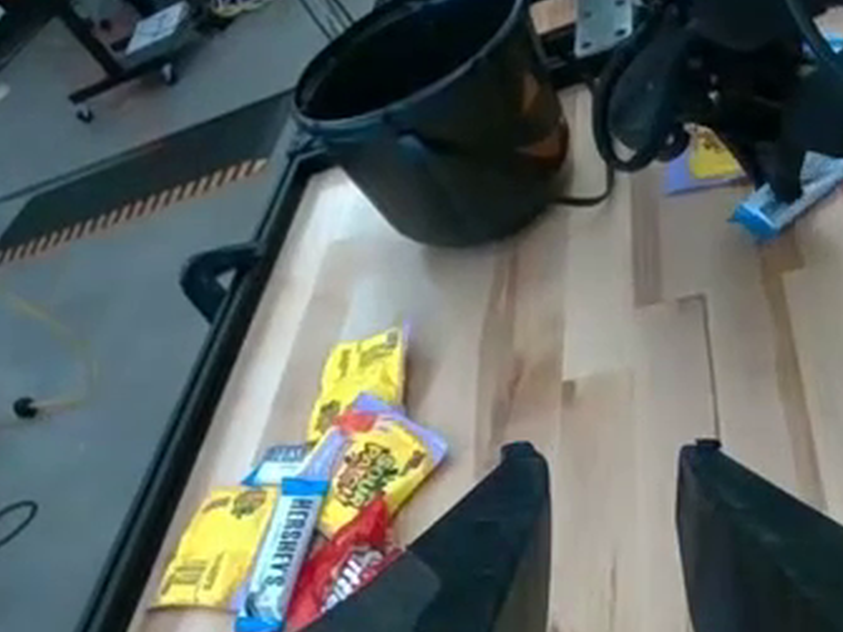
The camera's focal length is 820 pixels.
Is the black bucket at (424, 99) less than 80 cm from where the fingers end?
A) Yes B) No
A
